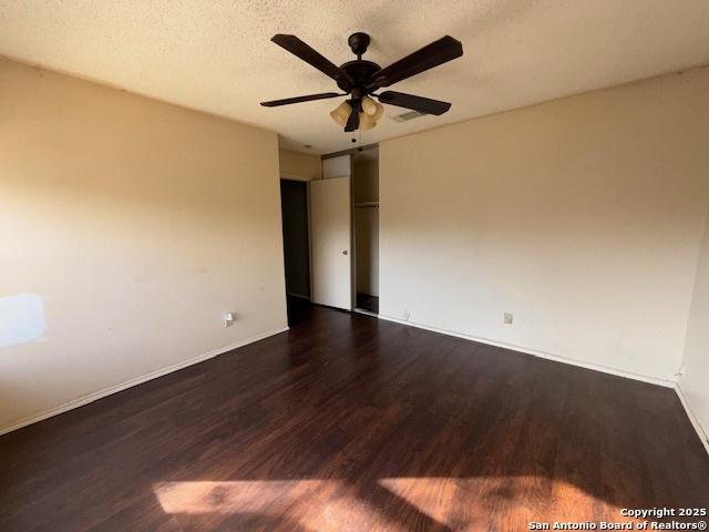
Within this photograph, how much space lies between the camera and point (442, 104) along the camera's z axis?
73.2 inches

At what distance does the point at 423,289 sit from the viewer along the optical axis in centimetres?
374

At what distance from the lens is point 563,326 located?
2.84 metres

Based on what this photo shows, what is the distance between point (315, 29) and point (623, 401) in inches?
130

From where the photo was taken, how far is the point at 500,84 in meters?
2.36

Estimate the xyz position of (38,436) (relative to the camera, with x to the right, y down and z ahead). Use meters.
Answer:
(-2.08, 1.12, 1.97)

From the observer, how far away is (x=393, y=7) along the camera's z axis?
149cm

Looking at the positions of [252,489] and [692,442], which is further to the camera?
[692,442]

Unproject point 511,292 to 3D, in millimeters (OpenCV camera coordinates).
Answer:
(1628, 270, 3104)

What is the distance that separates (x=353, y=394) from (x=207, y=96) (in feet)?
8.99

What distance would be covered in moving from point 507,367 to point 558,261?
1.11 metres

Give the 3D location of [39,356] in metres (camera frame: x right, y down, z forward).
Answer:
(-2.21, 0.63, 2.09)

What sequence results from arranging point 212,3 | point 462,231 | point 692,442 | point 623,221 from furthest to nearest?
point 462,231, point 623,221, point 692,442, point 212,3

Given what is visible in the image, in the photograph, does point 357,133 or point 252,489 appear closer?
point 252,489

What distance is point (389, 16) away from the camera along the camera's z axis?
5.09ft

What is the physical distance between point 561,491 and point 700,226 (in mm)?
2190

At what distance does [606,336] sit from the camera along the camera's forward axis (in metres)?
2.64

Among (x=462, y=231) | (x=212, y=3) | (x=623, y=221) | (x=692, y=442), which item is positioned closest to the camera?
(x=212, y=3)

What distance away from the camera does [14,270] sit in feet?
6.48

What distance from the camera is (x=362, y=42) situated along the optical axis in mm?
1692

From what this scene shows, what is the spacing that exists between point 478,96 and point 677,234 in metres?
1.88

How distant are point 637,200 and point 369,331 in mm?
2824

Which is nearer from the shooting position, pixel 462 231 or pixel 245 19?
pixel 245 19
